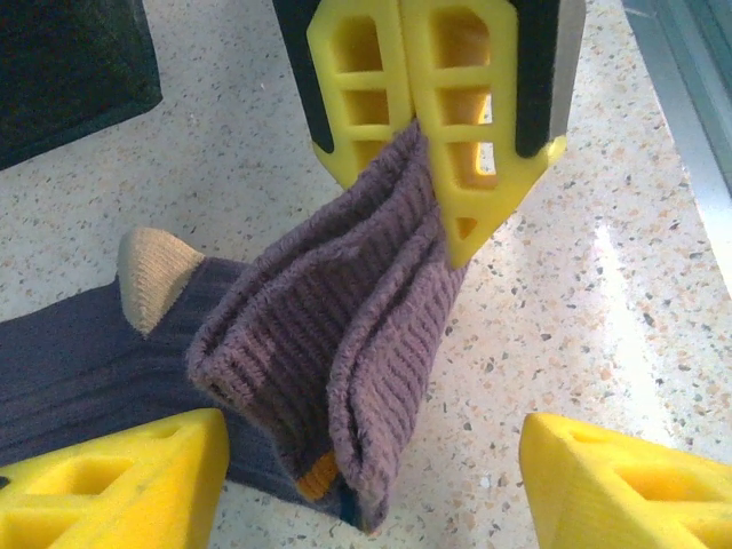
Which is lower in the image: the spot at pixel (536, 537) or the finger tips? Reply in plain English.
In the image, the spot at pixel (536, 537) appears lower than the finger tips.

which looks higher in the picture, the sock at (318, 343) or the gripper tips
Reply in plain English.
In the picture, the sock at (318, 343) appears higher than the gripper tips.

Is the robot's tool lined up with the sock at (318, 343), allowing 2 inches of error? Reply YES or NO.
YES

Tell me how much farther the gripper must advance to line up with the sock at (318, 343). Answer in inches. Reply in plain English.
0.4 inches along the approach axis.

